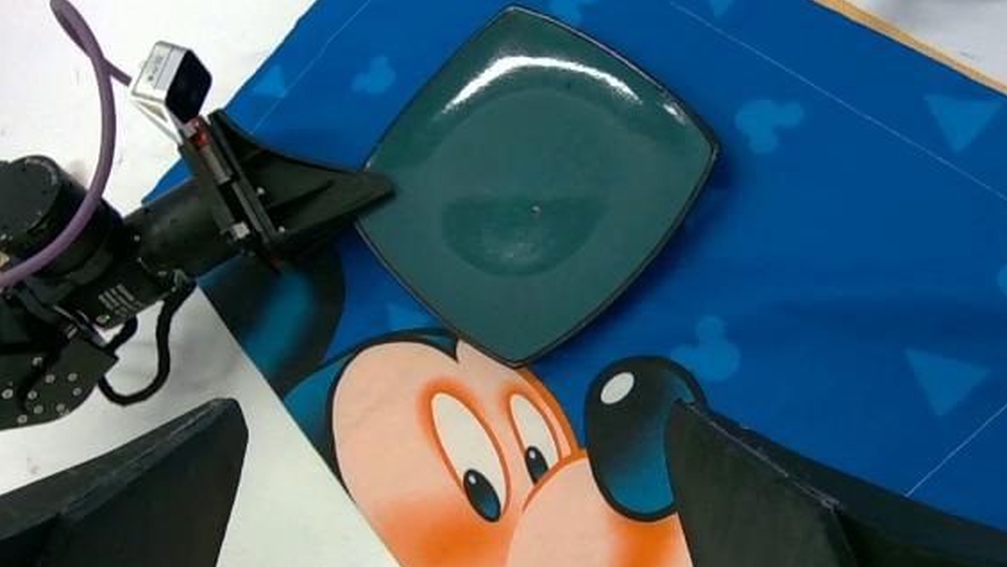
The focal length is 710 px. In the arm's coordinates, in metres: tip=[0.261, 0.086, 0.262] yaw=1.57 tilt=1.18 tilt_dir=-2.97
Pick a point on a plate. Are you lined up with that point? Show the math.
Plate: at (537, 181)
Spot straight below the gripper: (647, 476)
Gap right in the image ~ -0.048 m
Gap up in the image ~ 0.175 m
Image right, in the arm's axes = (cos(yaw), sin(yaw)) = (cos(1.57), sin(1.57)) = (0.001, 1.000)
Image up, in the arm's axes = (-sin(yaw), cos(yaw)) = (-1.000, 0.001)
Move = gap right * image right + gap up * image up = -0.048 * (0.001, 1.000) + 0.175 * (-1.000, 0.001) = (-0.175, -0.048) m
Goal = tip + move = (0.261, 0.086) + (-0.175, -0.048) = (0.086, 0.038) m
Length of the move = sqrt((-0.175)**2 + (-0.048)**2) = 0.181 m
Lined up (within 0.02 m)? 0.181 >= 0.02, so no
